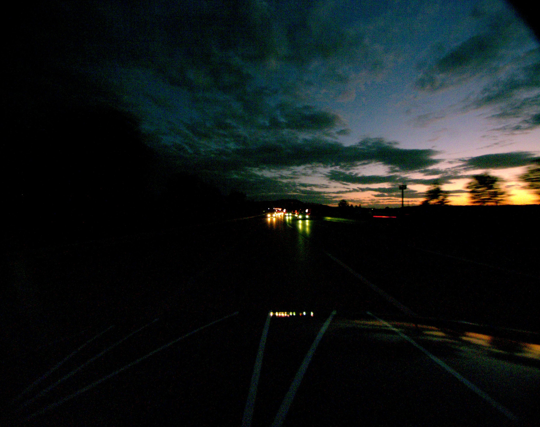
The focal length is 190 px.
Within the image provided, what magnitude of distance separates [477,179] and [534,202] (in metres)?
6.89

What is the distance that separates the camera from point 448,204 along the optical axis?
116ft

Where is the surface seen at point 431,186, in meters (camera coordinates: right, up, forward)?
(32.33, 5.91, 38.21)

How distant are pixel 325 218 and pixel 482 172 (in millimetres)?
24547

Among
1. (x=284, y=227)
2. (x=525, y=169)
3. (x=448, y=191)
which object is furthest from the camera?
(x=448, y=191)

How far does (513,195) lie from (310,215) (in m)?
34.3

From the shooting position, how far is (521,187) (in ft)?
79.1

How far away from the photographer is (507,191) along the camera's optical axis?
2774 cm

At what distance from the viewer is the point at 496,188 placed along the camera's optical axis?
94.2 ft

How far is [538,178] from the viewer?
2398 centimetres

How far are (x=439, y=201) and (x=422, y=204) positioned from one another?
351 centimetres

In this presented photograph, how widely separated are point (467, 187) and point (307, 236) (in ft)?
114

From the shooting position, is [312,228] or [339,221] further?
[339,221]

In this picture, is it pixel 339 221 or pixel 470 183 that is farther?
pixel 470 183

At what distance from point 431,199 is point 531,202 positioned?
1404 centimetres

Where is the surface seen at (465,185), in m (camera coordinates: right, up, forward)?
(31.78, 4.84, 31.03)

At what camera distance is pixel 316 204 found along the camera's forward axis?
2362 inches

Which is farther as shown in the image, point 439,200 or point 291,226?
point 439,200

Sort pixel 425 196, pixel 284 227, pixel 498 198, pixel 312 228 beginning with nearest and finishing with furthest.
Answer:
pixel 312 228 < pixel 284 227 < pixel 498 198 < pixel 425 196

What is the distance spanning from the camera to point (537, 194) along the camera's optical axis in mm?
22775

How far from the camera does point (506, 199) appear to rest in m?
28.3

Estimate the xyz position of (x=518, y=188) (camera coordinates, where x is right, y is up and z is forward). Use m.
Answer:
(31.72, 3.50, 24.33)

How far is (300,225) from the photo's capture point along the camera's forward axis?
23.9m
